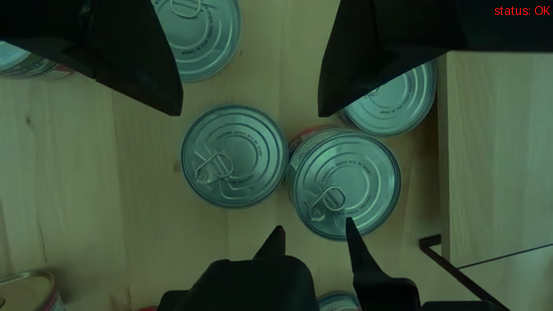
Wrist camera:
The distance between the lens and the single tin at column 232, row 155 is 0.23 metres.
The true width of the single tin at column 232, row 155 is 0.08 metres.
